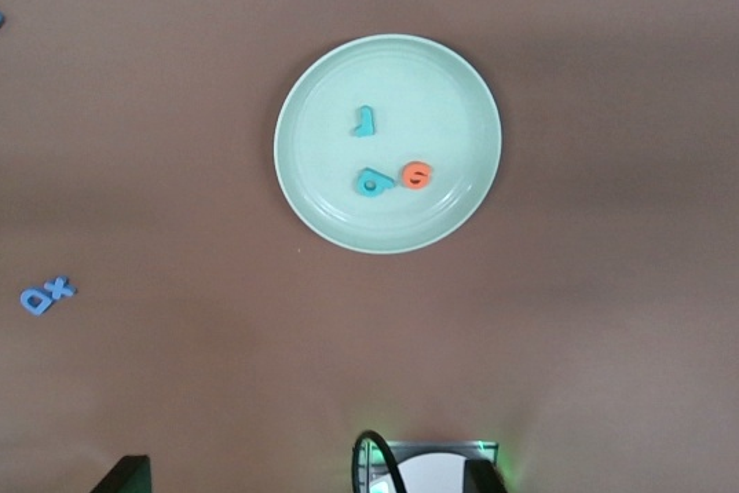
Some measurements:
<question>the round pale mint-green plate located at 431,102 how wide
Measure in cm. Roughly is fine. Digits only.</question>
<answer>20</answer>
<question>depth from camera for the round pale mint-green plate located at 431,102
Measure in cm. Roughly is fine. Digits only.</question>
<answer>46</answer>
